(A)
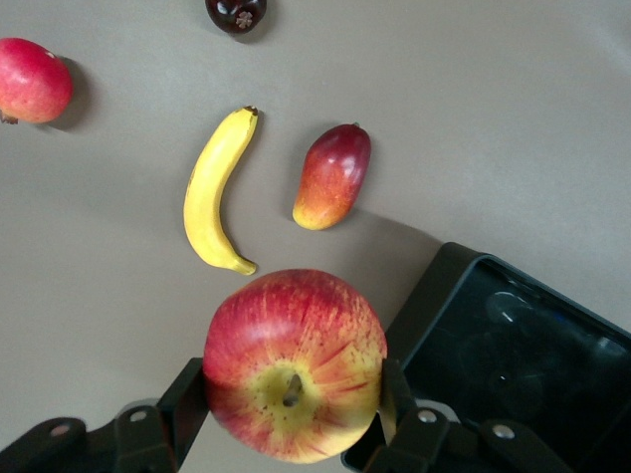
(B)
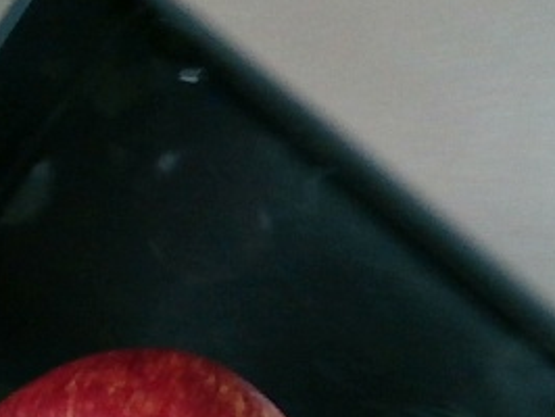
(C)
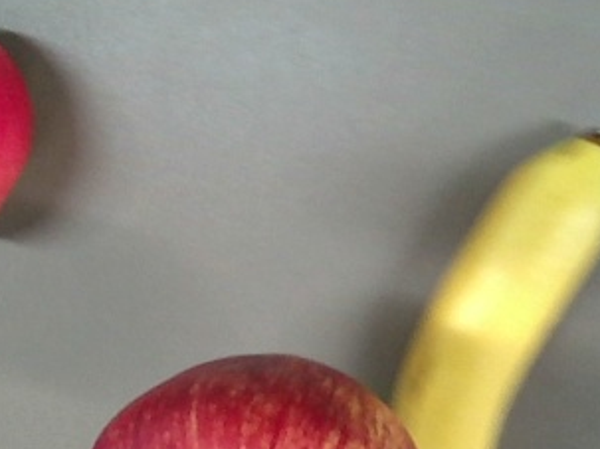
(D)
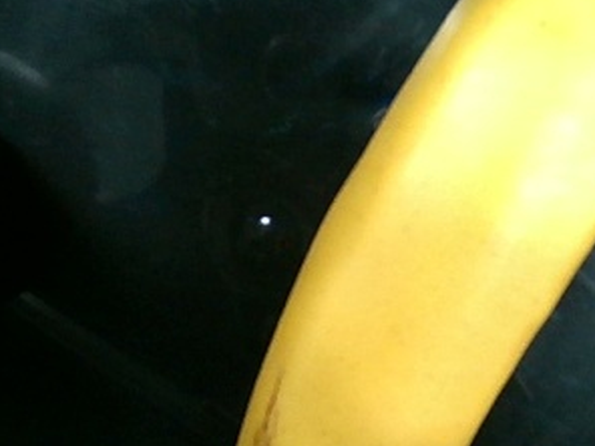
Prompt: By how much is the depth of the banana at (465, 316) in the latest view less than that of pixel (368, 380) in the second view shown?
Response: 209 mm

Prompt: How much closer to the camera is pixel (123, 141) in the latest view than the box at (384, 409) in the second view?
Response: 132 mm

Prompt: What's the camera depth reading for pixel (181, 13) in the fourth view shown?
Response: 176 mm

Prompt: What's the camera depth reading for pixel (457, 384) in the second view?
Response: 314 mm

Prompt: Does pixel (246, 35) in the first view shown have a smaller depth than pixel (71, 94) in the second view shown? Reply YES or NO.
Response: NO

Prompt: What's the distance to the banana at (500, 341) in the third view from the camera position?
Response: 248 mm

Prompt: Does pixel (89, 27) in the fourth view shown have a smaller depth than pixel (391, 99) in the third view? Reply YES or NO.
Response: YES

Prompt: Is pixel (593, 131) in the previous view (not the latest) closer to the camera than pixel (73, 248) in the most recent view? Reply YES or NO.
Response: NO

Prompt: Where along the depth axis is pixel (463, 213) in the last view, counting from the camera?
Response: 102 mm

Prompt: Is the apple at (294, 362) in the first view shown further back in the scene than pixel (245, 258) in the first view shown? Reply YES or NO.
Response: NO

